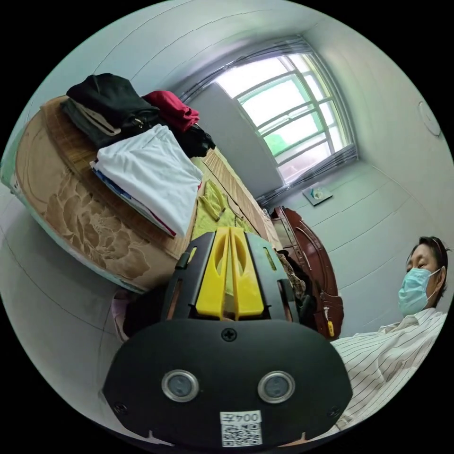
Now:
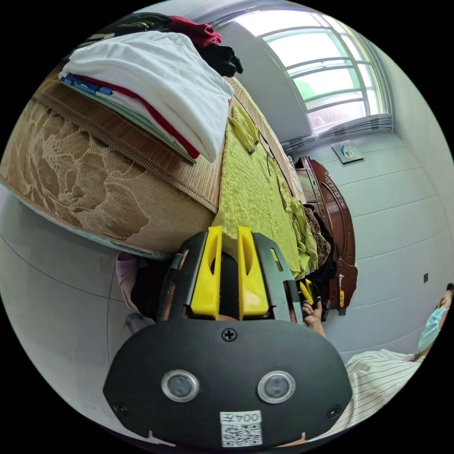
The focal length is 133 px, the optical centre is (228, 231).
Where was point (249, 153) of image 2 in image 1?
[216, 220]
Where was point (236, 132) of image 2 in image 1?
[205, 207]
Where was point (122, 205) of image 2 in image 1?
[136, 259]
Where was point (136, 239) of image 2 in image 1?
[139, 279]
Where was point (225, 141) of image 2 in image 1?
[195, 217]
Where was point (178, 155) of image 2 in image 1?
[166, 234]
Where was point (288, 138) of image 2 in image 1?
[263, 192]
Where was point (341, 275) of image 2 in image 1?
[326, 307]
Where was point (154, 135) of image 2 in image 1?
[153, 223]
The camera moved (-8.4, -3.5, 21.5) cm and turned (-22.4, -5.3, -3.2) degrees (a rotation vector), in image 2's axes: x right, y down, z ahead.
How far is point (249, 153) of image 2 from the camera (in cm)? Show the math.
Same point in image 1: (216, 220)
Lens distortion: too large to triangulate
Depth by eye ≈ 52.3 cm
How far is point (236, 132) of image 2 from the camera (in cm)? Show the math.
Same point in image 1: (205, 207)
Lens distortion: too large to triangulate
Depth by eye ≈ 46.0 cm
